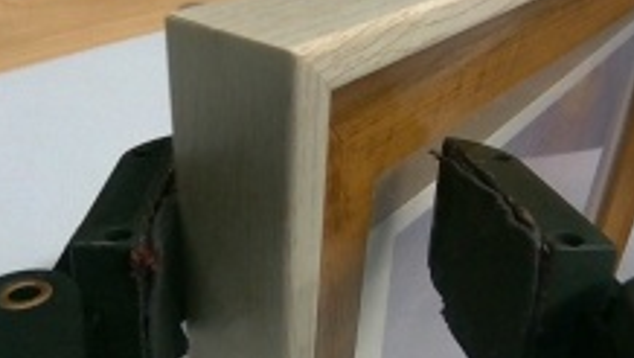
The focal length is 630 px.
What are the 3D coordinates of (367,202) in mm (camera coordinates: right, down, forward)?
(7, 3, 93)

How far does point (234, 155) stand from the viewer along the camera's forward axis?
7.5 centimetres

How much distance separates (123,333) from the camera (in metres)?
0.072

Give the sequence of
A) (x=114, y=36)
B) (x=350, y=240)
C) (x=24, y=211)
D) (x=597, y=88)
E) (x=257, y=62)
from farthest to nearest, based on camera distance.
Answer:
(x=114, y=36), (x=24, y=211), (x=597, y=88), (x=350, y=240), (x=257, y=62)

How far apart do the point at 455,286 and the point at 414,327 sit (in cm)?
4.6

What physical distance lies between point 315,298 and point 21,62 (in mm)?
324

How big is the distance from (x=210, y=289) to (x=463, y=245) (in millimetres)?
36

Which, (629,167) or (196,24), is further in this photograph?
(629,167)

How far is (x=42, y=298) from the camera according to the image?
6.5 centimetres

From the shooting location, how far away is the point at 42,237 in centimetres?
25.2

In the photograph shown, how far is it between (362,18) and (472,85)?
4.7 centimetres

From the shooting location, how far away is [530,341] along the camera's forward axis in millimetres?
77

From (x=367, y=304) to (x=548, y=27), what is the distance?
0.083 m

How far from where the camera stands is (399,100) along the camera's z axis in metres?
0.091

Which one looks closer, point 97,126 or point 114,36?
point 97,126

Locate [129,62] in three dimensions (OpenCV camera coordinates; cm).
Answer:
(-10.7, -6.6, 35.0)

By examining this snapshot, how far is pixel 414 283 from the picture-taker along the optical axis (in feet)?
0.410

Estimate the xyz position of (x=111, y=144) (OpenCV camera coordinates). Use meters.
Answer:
(-0.101, -0.017, 0.301)

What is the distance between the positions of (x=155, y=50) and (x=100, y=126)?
7.8 cm

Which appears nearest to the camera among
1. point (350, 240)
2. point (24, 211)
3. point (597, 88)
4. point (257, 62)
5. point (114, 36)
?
point (257, 62)

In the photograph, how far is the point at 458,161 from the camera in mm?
95

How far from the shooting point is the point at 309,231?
75mm

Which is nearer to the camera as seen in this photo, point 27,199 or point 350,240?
point 350,240
